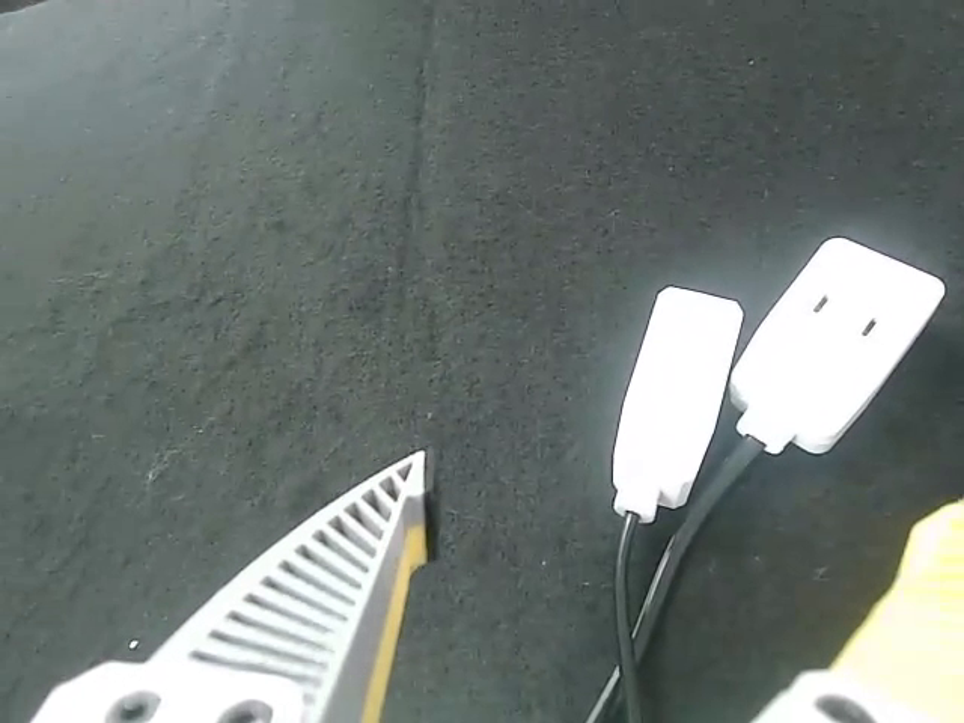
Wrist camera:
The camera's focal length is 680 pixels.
- Judging by the image, how wide do you think the narrow socket near (678,398) is?
A. 10 millimeters
B. 22 millimeters
- B.
- So how far is the slotted socket near (836,344) from the narrow socket near (678,398)?
A. 30 millimeters
B. 42 millimeters
- B.
- The length of the narrow socket near (678,398) is what?
A. 173 millimeters
B. 60 millimeters
C. 85 millimeters
D. 122 millimeters
- B.
